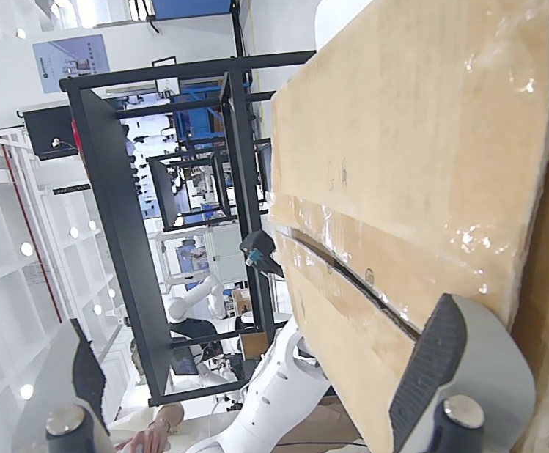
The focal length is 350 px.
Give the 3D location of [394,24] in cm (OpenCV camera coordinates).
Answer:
(4.1, -6.8, 13.1)

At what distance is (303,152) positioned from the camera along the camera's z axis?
0.267 meters

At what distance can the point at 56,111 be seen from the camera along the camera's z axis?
3292 millimetres

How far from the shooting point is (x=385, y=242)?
14.9 centimetres

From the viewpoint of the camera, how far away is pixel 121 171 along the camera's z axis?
89.7cm

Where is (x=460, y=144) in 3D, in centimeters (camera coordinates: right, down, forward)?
(5.1, -2.2, 10.1)

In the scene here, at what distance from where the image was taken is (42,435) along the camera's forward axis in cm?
7.2

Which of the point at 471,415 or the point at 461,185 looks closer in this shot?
the point at 471,415

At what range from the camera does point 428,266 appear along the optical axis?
119 mm

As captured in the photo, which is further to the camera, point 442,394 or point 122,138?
point 122,138

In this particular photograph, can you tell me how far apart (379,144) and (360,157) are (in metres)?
0.018

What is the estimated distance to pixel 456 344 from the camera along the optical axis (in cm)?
8.0

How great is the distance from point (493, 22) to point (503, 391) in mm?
85

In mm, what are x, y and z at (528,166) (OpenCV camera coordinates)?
(58, -13, 82)

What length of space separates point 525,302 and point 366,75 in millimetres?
108

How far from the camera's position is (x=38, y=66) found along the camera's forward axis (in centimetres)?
316.6

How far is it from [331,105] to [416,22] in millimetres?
82

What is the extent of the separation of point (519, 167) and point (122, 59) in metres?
3.668

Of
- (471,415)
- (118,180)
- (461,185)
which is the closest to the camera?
(471,415)

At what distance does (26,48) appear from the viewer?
10.267 feet

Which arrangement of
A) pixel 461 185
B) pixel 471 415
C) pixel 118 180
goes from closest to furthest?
pixel 471 415 < pixel 461 185 < pixel 118 180

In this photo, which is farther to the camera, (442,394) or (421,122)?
(421,122)

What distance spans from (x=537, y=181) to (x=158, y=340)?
95.7 centimetres
